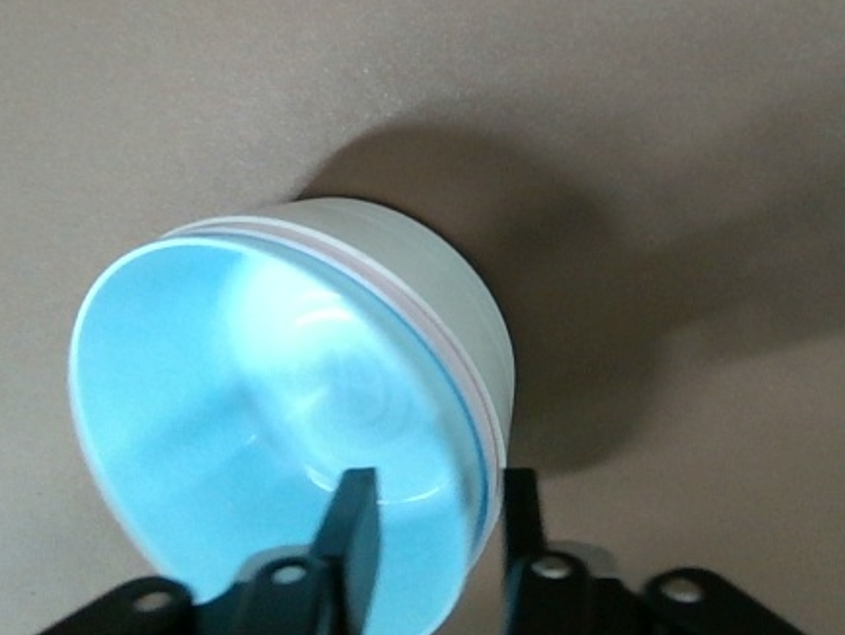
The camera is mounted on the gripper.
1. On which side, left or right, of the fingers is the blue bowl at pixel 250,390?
For the blue bowl at pixel 250,390, it's left.
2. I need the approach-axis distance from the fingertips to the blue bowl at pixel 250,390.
Approximately 0.062m.
